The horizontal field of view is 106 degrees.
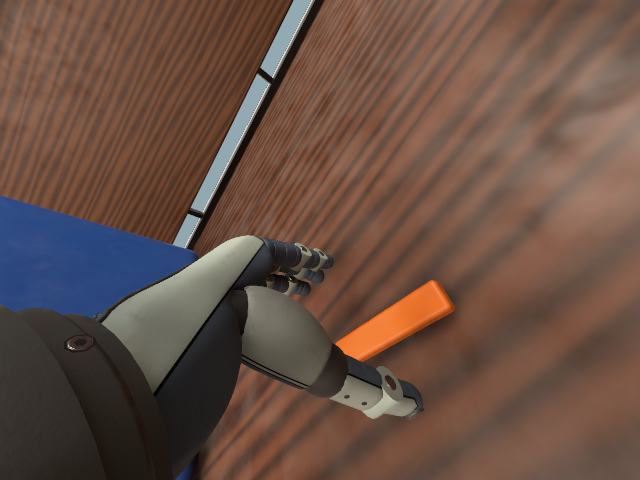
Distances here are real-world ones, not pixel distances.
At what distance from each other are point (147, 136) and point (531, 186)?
1110 mm

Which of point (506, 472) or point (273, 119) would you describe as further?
point (273, 119)

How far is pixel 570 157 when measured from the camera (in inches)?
4.78

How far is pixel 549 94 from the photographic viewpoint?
13.8 cm

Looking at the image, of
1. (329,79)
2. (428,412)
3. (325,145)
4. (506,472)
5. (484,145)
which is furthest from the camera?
(329,79)

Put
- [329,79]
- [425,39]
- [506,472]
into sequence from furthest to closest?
[329,79] > [425,39] > [506,472]

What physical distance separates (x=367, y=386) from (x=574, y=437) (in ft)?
0.269

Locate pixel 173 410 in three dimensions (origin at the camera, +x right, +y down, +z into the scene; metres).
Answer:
(-0.030, 0.035, 0.050)

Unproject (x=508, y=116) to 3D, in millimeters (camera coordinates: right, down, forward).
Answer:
(118, -77, 152)

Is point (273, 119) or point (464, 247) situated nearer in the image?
point (464, 247)

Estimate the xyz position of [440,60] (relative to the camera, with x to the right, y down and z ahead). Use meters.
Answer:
(0.105, -0.157, 0.212)

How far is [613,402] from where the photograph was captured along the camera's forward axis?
8.9 cm

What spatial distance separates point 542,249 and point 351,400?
114 mm

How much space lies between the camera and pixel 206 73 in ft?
2.802

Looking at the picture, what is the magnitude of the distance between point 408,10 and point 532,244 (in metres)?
0.306

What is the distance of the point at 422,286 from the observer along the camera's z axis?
14.7 centimetres

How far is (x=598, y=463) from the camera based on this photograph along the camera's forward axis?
87 mm

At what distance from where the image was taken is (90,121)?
31.69 inches

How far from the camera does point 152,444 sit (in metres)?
0.042

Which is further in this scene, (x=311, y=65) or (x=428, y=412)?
(x=311, y=65)

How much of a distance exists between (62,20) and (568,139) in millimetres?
1158

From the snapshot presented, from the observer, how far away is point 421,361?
14.3 centimetres

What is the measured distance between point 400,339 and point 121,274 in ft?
1.593
